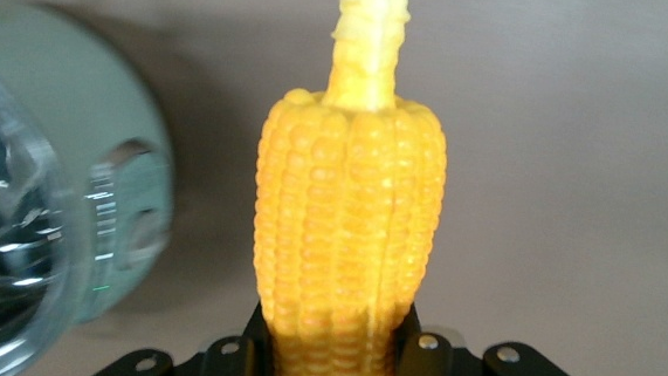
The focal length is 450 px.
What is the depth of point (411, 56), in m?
0.345
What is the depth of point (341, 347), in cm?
11.8
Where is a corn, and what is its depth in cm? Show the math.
Position in the image: (349, 252)
Edge pixels: (256, 195), (441, 204)
Size in the image = sqrt((441 - 256)^2 + (204 - 195)^2) = 185 px
Physical size: about 4.9 cm
Depth = focal length * physical size / size in the image = 450 * 4.9 / 185 = 11.9 cm
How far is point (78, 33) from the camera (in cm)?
30.7
